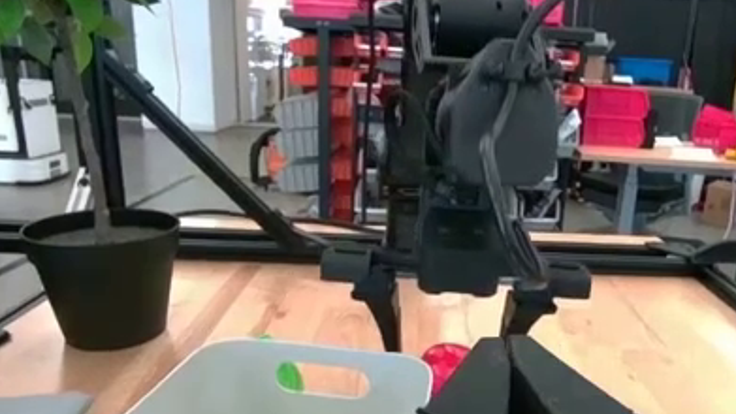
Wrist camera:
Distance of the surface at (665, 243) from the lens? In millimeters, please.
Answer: ~699 mm.
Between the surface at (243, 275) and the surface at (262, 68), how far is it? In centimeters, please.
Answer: ~370.6 cm.
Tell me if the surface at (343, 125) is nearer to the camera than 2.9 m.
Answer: Yep.
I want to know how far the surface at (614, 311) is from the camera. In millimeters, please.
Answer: ~552 mm.
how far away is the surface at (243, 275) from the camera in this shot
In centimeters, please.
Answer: ~64.3 cm.
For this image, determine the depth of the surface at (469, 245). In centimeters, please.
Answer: ~36.8 cm.
